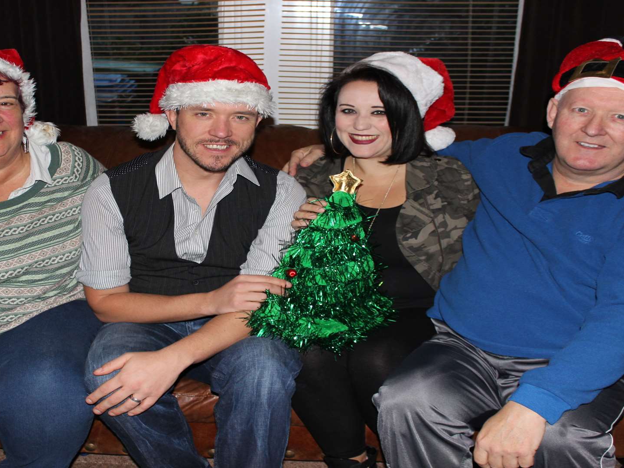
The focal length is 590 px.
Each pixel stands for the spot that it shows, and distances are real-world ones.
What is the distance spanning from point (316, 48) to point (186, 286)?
7.57 ft

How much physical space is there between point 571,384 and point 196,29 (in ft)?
9.90

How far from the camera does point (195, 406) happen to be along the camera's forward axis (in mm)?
1792

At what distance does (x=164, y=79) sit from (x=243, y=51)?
196 centimetres

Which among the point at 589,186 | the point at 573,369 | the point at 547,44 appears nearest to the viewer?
the point at 573,369

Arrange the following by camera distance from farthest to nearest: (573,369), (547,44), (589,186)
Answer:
(547,44) → (589,186) → (573,369)

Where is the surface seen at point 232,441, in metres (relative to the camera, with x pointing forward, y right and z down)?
(1.55, -0.21, 0.55)

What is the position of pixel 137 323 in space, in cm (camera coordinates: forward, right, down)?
(169, -51, 26)

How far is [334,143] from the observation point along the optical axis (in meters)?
2.04

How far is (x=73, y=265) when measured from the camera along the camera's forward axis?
1777mm

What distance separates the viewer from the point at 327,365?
5.51ft

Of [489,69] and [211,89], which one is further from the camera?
[489,69]

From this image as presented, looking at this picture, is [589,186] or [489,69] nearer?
[589,186]

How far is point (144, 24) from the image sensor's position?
11.8 ft

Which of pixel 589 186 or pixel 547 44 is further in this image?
pixel 547 44

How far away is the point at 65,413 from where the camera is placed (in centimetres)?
156

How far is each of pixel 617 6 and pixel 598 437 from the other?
8.65ft

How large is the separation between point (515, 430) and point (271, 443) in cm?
61

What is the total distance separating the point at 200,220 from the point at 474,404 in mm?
927

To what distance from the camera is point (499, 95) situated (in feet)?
12.4

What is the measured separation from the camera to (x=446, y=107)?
2035 millimetres

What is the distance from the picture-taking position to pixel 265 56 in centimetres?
359

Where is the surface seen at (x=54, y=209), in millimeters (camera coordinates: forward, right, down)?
(1735, -780, -73)
